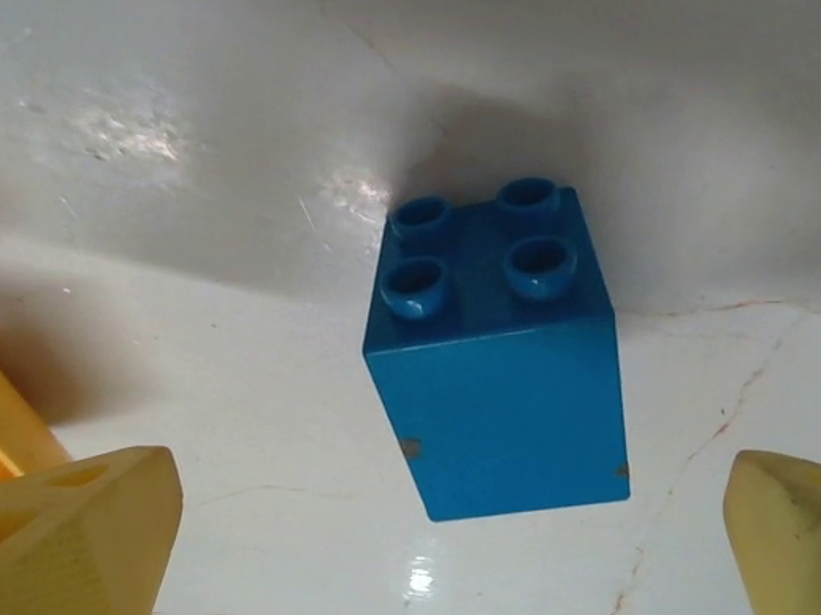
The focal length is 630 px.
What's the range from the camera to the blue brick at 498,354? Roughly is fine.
8 centimetres.
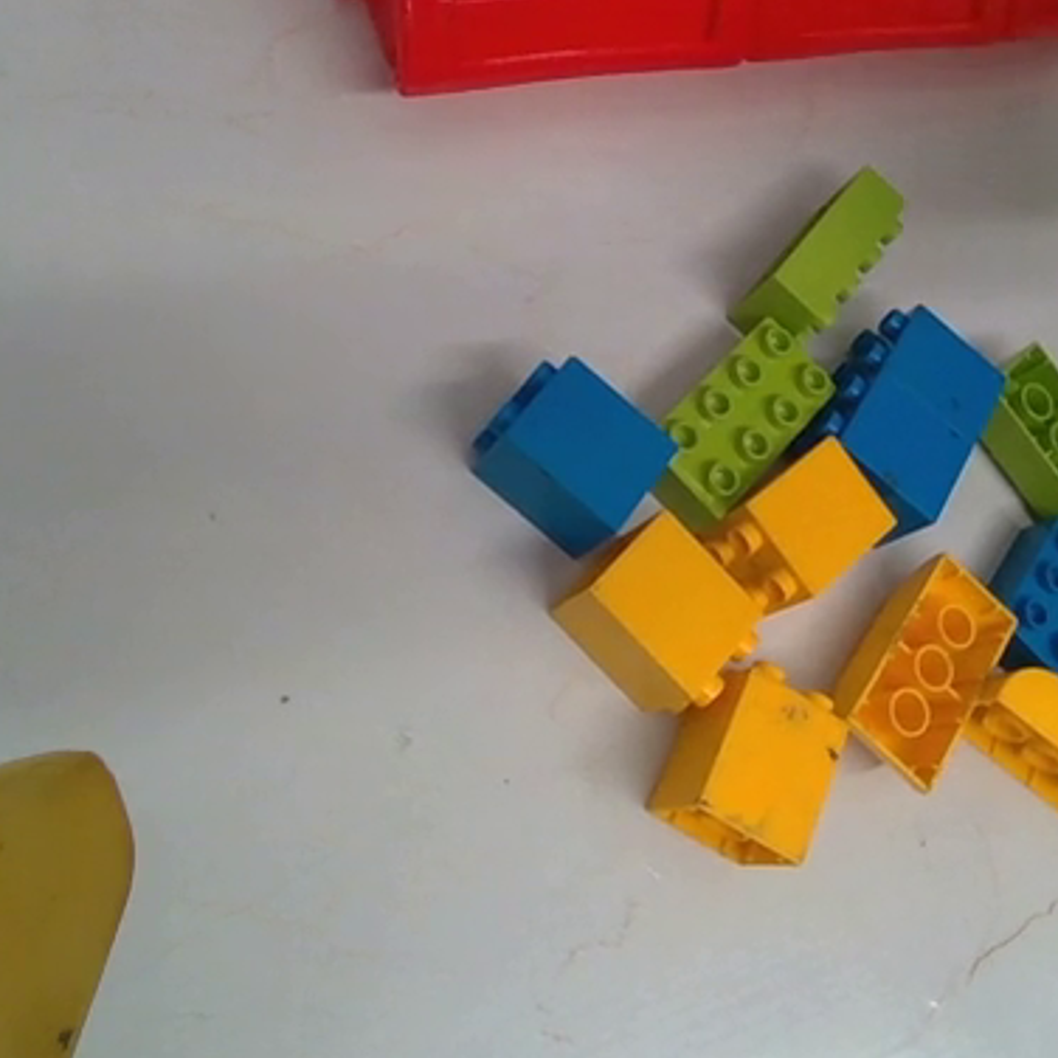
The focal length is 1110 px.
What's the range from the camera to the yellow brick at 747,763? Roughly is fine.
27 centimetres.
